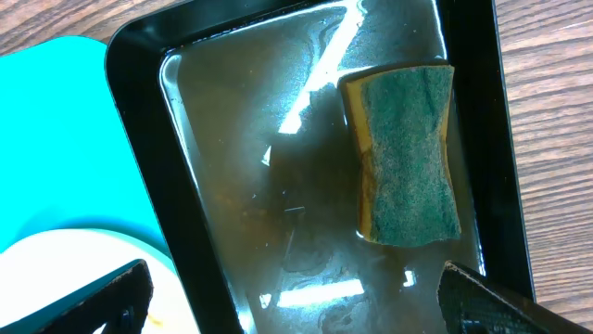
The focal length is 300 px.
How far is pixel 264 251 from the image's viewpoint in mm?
208

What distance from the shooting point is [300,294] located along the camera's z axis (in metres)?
0.21

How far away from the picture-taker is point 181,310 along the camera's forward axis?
0.22 meters

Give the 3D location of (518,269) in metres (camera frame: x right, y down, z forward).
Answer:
(0.120, 0.055, 0.158)

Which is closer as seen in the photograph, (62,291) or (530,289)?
(530,289)

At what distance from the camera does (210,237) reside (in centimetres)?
20.8

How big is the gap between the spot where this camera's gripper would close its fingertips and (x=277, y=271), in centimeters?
12.2

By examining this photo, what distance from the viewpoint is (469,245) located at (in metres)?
0.19

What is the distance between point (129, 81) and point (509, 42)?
0.22 m

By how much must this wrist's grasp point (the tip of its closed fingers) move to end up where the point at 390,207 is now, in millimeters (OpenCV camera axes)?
(53, -12, 70)

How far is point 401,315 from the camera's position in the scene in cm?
20.7

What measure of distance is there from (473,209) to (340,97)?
10.7cm

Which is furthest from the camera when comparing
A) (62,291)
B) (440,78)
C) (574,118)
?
(62,291)

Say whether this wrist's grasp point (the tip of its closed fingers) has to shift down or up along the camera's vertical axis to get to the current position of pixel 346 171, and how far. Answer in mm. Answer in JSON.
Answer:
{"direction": "up", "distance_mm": 31}

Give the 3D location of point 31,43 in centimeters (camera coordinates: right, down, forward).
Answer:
(-17.7, -8.3, 20.2)

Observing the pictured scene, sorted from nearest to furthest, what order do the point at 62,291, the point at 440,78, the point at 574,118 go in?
the point at 440,78 < the point at 574,118 < the point at 62,291

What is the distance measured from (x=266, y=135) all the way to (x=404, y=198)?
9.0cm

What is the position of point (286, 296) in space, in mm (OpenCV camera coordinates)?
(-5, 93, 213)

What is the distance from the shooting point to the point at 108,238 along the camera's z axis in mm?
206

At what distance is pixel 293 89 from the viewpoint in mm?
184

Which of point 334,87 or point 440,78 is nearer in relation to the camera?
point 440,78

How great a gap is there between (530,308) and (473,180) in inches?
5.08

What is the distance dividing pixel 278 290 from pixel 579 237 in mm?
194

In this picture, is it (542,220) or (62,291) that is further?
(62,291)

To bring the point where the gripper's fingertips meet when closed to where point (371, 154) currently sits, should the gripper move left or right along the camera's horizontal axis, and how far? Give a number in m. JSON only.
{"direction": "right", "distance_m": 0.043}

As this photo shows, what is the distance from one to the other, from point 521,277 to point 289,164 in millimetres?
142

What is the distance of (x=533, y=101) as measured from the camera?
0.17 metres
